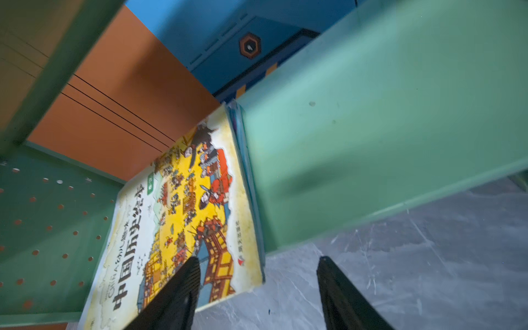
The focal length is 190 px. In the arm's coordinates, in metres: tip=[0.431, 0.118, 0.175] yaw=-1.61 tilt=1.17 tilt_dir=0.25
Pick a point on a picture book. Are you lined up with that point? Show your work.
Picture book: at (186, 211)
Spot straight below the gripper: (290, 274)
Gap right in the image ≈ -0.108 m
Gap up in the image ≈ 0.058 m
Image right, in the arm's axes = (cos(yaw), sin(yaw)) = (cos(-1.61), sin(-1.61)) = (-0.039, -0.999)
Image up, in the arm's axes = (-sin(yaw), cos(yaw)) = (0.999, -0.039)
Move = gap right × image right + gap up × image up = -0.108 × (-0.039, -0.999) + 0.058 × (0.999, -0.039) = (0.062, 0.106) m
Goal = tip + move = (0.431, 0.118) + (0.062, 0.106) = (0.493, 0.224) m
Length of the move = √(0.062² + 0.106²) = 0.123 m
Lined up (within 0.02 m)? 0.123 ≥ 0.02, so no
